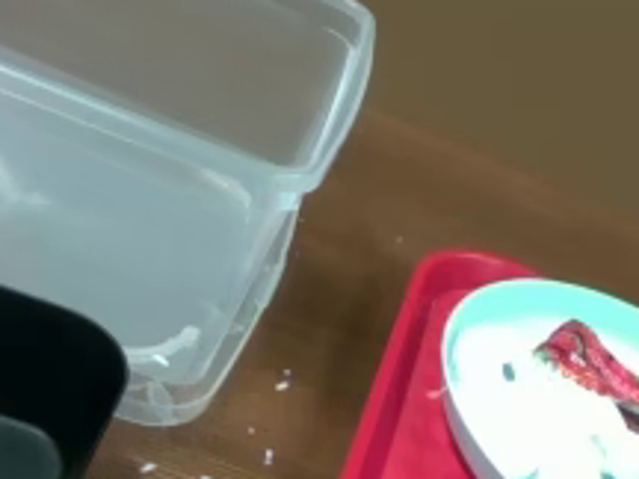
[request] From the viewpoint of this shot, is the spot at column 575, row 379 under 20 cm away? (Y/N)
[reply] N
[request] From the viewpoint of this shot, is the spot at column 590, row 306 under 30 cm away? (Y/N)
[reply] N
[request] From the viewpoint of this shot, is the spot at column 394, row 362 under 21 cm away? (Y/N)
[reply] N
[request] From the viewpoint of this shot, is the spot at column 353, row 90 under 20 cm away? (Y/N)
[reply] N
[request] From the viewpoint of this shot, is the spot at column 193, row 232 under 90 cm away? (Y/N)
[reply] Y
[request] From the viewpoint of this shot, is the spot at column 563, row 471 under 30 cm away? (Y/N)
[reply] N
